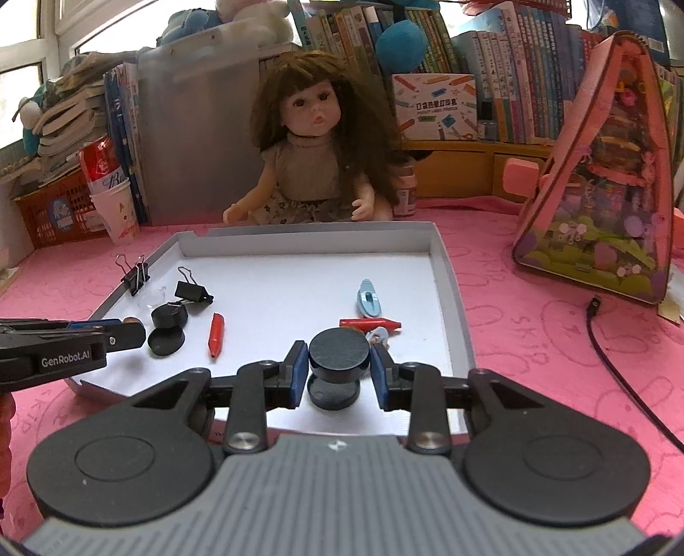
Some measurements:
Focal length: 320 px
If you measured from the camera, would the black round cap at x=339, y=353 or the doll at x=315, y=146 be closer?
black round cap
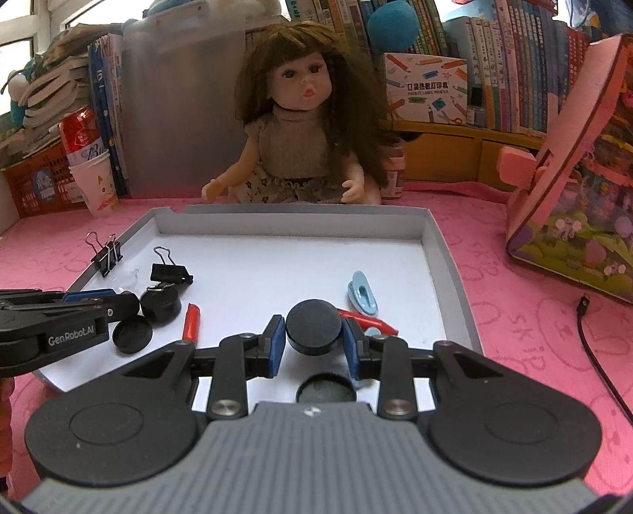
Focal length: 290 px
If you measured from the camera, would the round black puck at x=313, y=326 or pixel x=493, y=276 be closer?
round black puck at x=313, y=326
